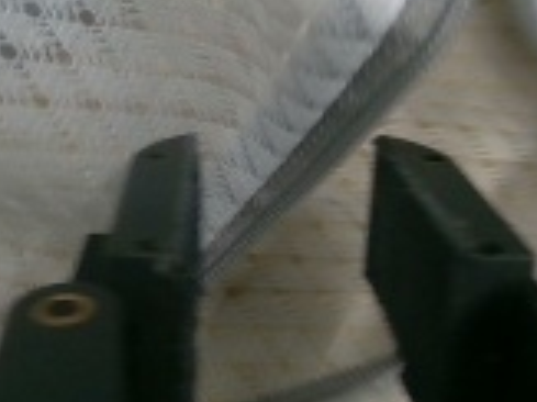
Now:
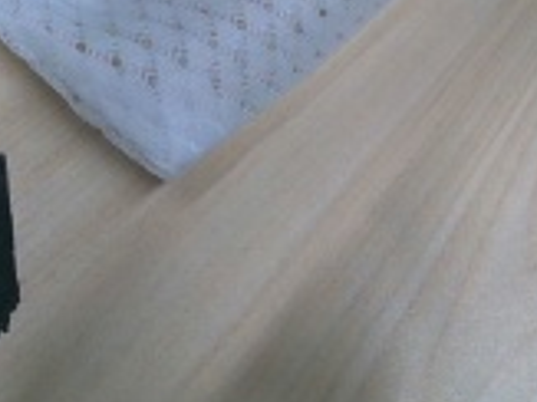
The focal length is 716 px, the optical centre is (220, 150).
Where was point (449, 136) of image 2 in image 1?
out of view
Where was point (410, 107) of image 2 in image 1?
out of view
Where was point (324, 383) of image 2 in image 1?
out of view
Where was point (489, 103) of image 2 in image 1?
out of view
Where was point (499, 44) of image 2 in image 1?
out of view
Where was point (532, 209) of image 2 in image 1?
out of view
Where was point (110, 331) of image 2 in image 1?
out of view
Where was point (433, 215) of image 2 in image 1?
out of view
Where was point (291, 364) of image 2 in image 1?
out of view
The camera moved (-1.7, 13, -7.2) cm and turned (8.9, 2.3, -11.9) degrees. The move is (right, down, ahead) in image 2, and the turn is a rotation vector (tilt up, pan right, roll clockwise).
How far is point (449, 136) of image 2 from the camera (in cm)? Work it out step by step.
Same point in image 1: out of view, so can't triangulate
Estimated depth ≈ 15.0 cm
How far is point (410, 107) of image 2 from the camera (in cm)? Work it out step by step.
Same point in image 1: out of view, so can't triangulate
Estimated depth ≈ 15.2 cm
